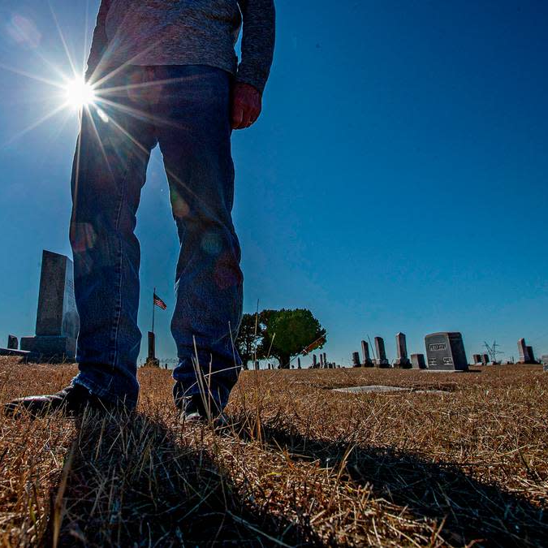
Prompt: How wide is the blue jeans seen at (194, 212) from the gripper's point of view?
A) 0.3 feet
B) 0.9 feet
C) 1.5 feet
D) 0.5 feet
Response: C

